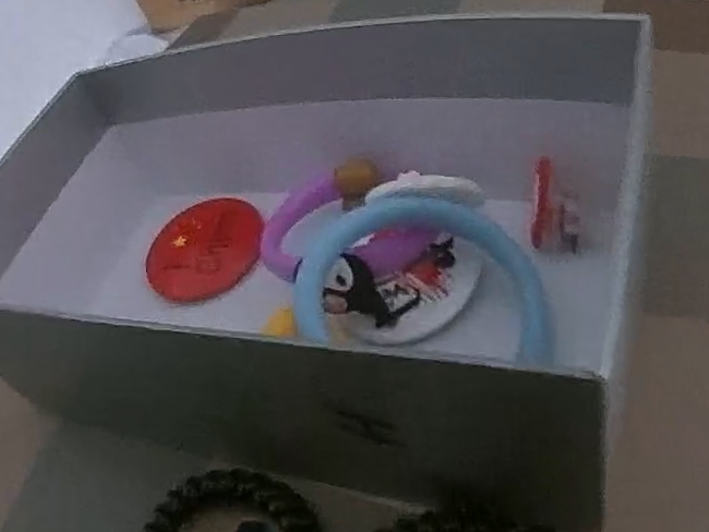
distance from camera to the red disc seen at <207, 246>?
Its depth is about 20.6 cm.
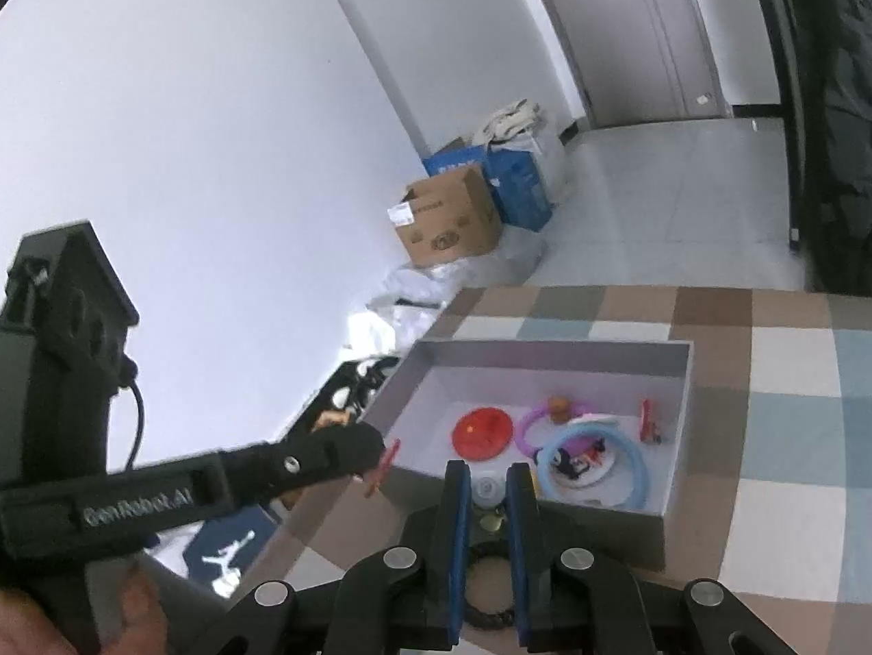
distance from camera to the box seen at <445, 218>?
Its depth is about 112.0 cm.
